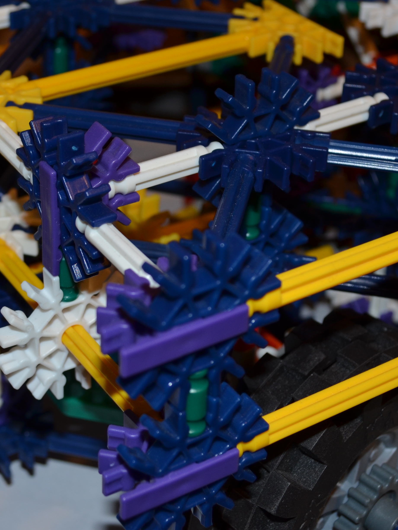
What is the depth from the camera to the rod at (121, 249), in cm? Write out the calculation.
Opposite edges: (79, 218), (151, 287)
Actual span across the line of sight: about 2.1 cm
Span in the image = sqrt((151 - 79)^2 + (287 - 218)^2) = 100 px
Focal length: about 1150 px
Distance from the camera = focal length * actual span / span in the image = 1150 * 2.1 / 100 = 24.1 cm
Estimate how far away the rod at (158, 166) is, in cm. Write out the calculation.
Opposite edges: (111, 181), (222, 148)
Actual span across the line of sight: about 2.7 cm
Span in the image = sqrt((222 - 111)^2 + (181 - 148)^2) = 116 px
Distance from the camera = focal length * actual span / span in the image = 1150 * 2.7 / 116 = 26.8 cm
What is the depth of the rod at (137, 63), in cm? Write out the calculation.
Opposite edges: (38, 91), (249, 39)
Actual span across the line of sight: about 6.1 cm
Span in the image = sqrt((249 - 38)^2 + (91 - 39)^2) = 217 px
Distance from the camera = focal length * actual span / span in the image = 1150 * 6.1 / 217 = 32.3 cm
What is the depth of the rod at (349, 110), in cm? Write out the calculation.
Opposite edges: (308, 123), (388, 98)
Actual span across the line of sight: about 2.2 cm
Span in the image = sqrt((388 - 308)^2 + (123 - 98)^2) = 84 px
Distance from the camera = focal length * actual span / span in the image = 1150 * 2.2 / 84 = 30.1 cm
